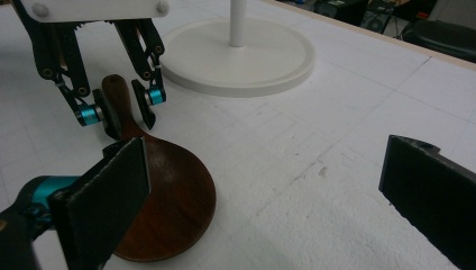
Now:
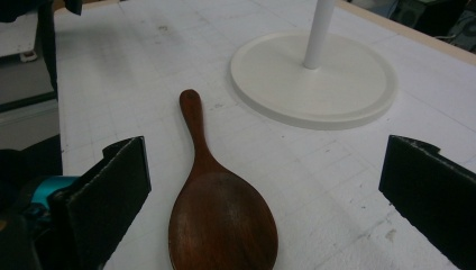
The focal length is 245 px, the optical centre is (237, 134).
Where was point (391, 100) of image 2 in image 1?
[311, 65]
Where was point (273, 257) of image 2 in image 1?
[213, 209]
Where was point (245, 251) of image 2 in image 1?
[182, 208]
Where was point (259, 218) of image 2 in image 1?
[195, 176]
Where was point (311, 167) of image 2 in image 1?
[245, 128]
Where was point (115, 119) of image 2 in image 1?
[24, 113]
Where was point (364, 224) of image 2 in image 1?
[299, 167]
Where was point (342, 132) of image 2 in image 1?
[272, 96]
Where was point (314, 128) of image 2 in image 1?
[245, 96]
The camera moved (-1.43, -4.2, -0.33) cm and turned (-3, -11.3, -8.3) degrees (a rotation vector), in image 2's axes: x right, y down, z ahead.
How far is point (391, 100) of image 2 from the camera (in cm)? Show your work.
In image 1: (311, 65)
Lens distortion: small
Without the rotation = (311, 65) rotated by (3, 11.3, 8.3) degrees = (381, 60)
Shift in y = 60 - 100 = -40 px
Pixels from centre = 60 - 134 = -74 px
Depth = (focal length * move down - pixels from centre * move ahead) / shift = (245 * (-4.2) - (-74) * (-0.33)) / (-40) = (-1029 - 24.42) / (-40) = -1053.42 / (-40) = 26.3 cm
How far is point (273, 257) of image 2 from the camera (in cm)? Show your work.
In image 1: (213, 209)
Lens distortion: small
Without the rotation = (213, 209) rotated by (3, 11.3, 8.3) degrees = (252, 194)
Shift in y = 194 - 257 = -63 px
Pixels from centre = 194 - 134 = 60 px
Depth = (focal length * move down - pixels from centre * move ahead) / shift = (245 * (-4.2) - 60 * (-0.33)) / (-63) = (-1029 - (-19.8)) / (-63) = -1009.2 / (-63) = 16.0 cm
